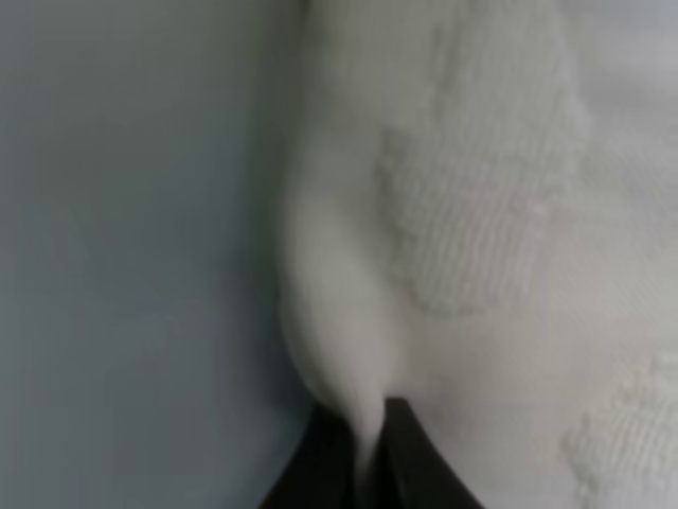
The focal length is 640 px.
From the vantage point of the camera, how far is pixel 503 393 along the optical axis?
11.8 centimetres

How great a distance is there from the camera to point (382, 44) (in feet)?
0.336

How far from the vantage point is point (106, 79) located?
103 mm

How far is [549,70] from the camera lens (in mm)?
105

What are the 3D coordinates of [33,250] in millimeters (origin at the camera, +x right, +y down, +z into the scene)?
(-52, -1, 111)

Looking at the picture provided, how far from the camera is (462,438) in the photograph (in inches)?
4.68

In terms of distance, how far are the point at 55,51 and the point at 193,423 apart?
0.068m

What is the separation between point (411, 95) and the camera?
10.4 cm

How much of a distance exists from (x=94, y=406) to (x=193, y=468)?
0.071ft

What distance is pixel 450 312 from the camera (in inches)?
4.46

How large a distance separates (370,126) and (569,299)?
0.047 metres

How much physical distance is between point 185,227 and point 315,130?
2.8 centimetres

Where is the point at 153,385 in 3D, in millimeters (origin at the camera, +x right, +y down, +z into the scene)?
(-35, 23, 119)

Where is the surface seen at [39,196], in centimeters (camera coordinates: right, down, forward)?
(-5.0, -1.0, 10.8)

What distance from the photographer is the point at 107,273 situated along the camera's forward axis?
0.368ft

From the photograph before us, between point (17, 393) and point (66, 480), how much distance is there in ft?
0.064

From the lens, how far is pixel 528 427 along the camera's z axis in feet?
0.394

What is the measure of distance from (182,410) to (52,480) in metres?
0.029
